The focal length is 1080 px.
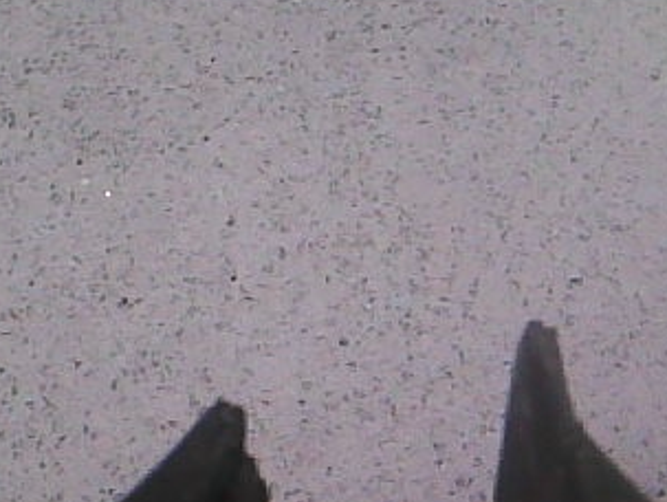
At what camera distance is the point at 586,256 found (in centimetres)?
32.4

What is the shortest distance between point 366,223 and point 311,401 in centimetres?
6.0

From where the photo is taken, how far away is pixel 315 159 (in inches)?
13.66

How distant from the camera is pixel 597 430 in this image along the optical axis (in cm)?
29.9

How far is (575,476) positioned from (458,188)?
242mm

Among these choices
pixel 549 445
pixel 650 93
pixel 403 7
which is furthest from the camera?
pixel 403 7

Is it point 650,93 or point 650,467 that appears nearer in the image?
point 650,467

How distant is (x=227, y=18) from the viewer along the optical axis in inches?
14.80

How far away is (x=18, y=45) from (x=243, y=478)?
298 mm

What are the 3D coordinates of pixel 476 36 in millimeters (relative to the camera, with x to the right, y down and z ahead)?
(49, -73, 365)

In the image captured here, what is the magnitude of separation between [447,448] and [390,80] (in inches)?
5.00

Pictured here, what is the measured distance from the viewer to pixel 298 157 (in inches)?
13.68

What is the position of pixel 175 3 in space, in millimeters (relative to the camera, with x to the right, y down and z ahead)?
(-55, -86, 381)

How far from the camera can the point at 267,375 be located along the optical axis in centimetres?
31.4

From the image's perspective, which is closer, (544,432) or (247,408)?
(544,432)

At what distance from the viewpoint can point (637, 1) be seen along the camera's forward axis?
36.7cm

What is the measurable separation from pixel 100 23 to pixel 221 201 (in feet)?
0.282

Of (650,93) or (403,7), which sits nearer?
(650,93)

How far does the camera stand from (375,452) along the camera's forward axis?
30.1cm

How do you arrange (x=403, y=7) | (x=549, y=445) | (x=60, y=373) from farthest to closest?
(x=403, y=7)
(x=60, y=373)
(x=549, y=445)

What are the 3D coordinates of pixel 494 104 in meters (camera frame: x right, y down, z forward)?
(0.053, -0.048, 0.352)

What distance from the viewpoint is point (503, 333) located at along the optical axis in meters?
0.315

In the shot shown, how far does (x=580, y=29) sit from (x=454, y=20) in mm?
43
